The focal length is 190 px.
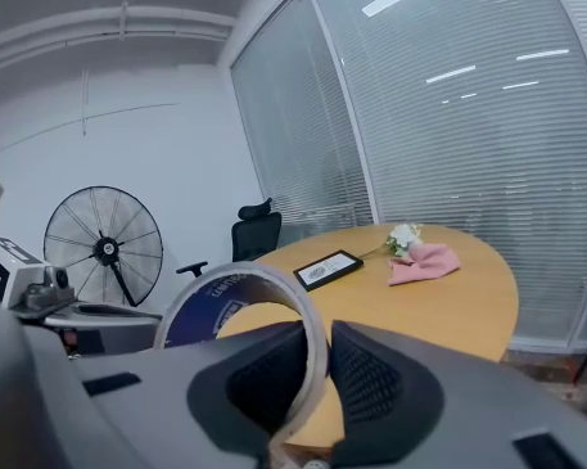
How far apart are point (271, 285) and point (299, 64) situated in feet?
4.549

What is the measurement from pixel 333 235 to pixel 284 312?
1.964 ft

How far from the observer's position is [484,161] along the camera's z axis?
0.504 m

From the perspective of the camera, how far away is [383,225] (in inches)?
35.73

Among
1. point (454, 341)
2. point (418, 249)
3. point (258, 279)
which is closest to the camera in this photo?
point (258, 279)

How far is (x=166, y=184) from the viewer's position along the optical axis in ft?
4.763

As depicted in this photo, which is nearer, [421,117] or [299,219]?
[421,117]

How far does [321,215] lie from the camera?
4.298ft

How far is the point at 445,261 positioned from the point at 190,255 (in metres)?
1.718

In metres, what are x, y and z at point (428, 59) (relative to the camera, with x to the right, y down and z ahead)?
(0.524, -0.714, 0.500)

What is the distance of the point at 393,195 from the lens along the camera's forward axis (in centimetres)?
86.8

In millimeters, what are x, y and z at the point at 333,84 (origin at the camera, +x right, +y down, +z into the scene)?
(198, -825, 881)

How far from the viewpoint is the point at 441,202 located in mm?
699

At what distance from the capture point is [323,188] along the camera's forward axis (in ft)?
4.000

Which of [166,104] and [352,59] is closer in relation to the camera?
[352,59]

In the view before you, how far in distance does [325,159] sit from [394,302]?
0.959 metres

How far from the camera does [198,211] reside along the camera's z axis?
1586 mm

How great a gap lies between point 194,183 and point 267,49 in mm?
1204

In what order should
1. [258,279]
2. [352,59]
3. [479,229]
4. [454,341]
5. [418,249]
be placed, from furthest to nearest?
[352,59]
[479,229]
[418,249]
[454,341]
[258,279]

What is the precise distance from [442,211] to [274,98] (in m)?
1.323

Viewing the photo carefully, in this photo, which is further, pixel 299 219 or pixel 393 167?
pixel 299 219

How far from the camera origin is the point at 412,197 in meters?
0.794

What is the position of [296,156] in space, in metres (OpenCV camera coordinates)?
(0.011, -0.545, 1.292)
